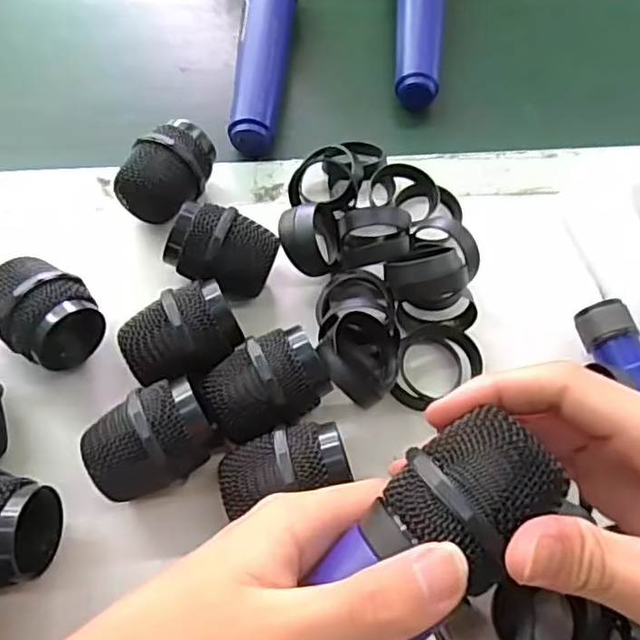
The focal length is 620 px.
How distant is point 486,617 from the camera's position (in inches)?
11.82

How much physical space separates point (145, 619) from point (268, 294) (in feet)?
0.691

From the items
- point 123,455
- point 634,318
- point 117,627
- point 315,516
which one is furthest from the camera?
point 634,318

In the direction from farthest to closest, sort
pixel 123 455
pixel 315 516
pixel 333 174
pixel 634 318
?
pixel 333 174 → pixel 634 318 → pixel 123 455 → pixel 315 516

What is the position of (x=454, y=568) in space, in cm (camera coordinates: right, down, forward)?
(3.7, 6.9, 17.9)

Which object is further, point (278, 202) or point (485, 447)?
point (278, 202)

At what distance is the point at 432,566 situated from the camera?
0.180 meters

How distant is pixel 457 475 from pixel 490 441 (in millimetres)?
15

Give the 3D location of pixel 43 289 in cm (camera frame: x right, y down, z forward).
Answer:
(-14.1, -1.6, 31.4)

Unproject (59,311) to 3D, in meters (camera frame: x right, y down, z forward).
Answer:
(-0.132, -0.004, 0.310)

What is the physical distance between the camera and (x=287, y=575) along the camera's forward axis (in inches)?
7.87

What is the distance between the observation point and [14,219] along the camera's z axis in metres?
0.382

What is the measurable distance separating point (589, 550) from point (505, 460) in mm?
34

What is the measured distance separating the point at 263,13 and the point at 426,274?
25.4 cm

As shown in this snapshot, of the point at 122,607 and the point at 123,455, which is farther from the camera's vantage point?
the point at 123,455

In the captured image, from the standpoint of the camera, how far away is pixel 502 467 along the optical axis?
0.198 metres

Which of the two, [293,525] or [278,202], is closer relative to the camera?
[293,525]

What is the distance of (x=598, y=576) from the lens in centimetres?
19.0

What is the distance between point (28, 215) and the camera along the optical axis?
384mm

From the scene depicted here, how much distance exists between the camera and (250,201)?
40.4 cm

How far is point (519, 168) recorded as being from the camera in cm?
42.8

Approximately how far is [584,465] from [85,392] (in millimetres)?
249

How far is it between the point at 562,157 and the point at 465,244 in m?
0.144
